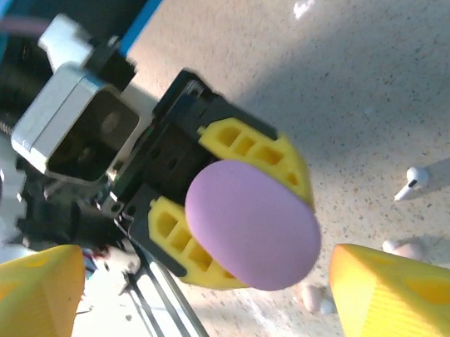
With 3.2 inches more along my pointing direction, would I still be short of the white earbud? Yes.
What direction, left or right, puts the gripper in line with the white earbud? Right.
